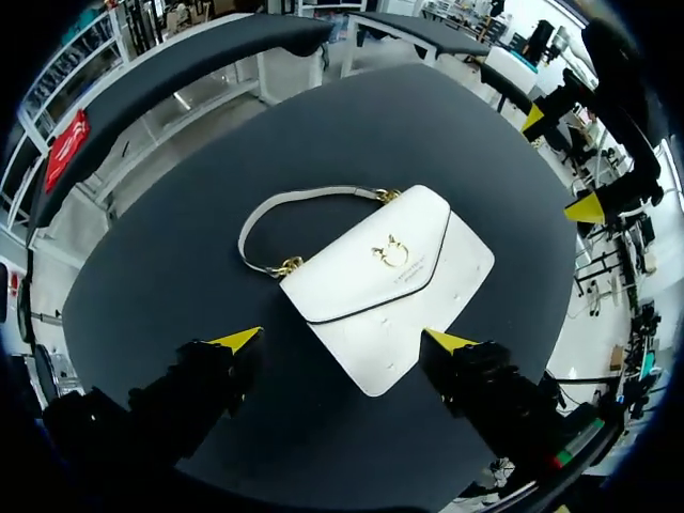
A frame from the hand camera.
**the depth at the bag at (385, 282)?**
19.4 centimetres.

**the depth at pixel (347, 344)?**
17.6 centimetres.

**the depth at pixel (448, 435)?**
19.8 centimetres.

